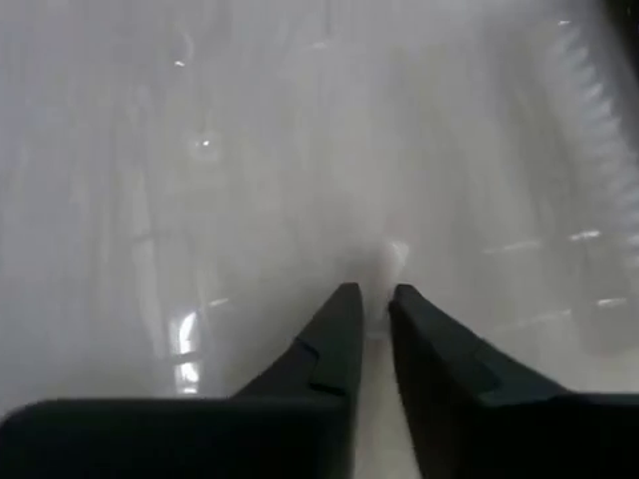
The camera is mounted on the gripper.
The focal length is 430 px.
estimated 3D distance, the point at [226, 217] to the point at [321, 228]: 2.2 centimetres.
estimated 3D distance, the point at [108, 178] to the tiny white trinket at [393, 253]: 6.9 centimetres.
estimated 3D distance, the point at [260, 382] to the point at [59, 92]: 8.6 centimetres.
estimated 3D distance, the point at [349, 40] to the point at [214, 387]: 9.3 centimetres.
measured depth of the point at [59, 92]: 10.3 centimetres.
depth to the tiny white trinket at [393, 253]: 10.6 centimetres.
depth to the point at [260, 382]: 6.3 centimetres.
